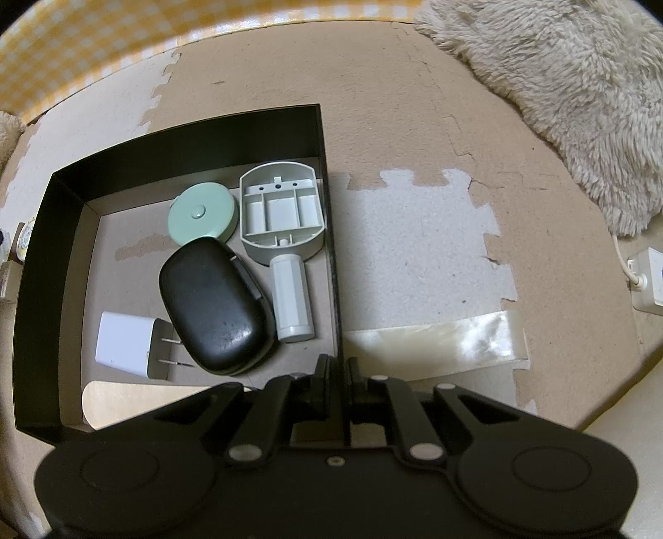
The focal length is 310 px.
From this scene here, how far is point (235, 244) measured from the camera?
0.192 meters

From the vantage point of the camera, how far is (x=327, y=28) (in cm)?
28.4

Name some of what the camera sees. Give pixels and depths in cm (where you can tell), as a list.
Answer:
- black box [327,232]
- mint round tape measure [203,218]: 18.4 cm
- black oval case [216,307]: 15.1 cm
- white plug charger [129,350]: 14.8 cm
- cable [623,264]

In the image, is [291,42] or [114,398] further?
[291,42]

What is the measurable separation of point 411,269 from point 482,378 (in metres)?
0.083

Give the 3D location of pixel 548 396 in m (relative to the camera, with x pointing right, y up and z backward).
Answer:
(0.143, -0.074, -0.165)

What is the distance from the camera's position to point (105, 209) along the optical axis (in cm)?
19.3

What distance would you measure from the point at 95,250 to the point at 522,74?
40.4cm

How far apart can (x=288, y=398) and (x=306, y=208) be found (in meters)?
0.127

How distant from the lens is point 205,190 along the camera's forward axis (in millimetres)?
190

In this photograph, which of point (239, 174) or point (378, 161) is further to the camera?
point (378, 161)

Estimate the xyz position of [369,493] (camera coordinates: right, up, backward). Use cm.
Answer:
(0.5, -3.6, -4.5)

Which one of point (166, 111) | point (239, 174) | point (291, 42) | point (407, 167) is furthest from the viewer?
point (291, 42)

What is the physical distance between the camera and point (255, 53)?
267 mm

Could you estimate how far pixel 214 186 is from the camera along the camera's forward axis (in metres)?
0.191

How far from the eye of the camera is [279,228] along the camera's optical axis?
17.8 cm

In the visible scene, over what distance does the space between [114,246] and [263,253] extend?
0.441 ft

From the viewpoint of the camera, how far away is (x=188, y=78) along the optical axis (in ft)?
0.847
